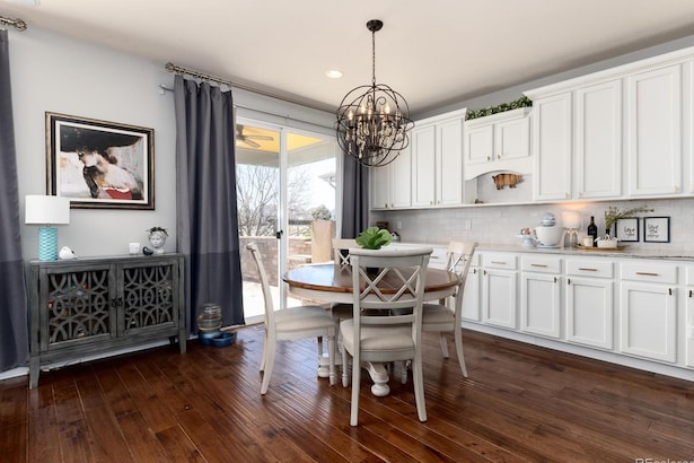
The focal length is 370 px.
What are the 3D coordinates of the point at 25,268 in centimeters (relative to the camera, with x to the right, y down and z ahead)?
(-248, 28, 285)

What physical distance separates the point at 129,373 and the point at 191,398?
802mm

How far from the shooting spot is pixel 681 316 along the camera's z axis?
8.92ft

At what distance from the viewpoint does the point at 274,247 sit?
14.8 ft

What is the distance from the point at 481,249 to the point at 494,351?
109cm

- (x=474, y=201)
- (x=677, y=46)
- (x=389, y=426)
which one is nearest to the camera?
(x=389, y=426)

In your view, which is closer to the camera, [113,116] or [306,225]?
[113,116]

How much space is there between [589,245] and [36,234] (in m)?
4.78

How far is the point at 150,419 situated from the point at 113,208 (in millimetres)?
1992

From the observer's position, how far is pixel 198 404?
2375 millimetres

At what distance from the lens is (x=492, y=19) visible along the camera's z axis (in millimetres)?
2812

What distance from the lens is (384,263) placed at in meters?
2.04

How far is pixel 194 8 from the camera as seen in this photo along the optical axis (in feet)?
8.77

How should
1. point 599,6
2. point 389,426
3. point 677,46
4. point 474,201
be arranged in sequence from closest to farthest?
point 389,426 → point 599,6 → point 677,46 → point 474,201

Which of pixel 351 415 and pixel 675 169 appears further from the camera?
pixel 675 169

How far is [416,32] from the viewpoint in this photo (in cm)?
298

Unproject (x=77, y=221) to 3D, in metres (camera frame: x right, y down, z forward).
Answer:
(-2.31, -0.08, 3.15)

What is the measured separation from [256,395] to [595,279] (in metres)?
2.88

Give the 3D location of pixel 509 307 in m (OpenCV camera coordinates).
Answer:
(1.62, 0.76, 3.65)

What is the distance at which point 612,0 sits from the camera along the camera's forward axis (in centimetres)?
257

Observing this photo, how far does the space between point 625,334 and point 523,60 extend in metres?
2.61

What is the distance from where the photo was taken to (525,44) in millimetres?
3219

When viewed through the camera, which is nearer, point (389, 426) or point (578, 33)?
point (389, 426)
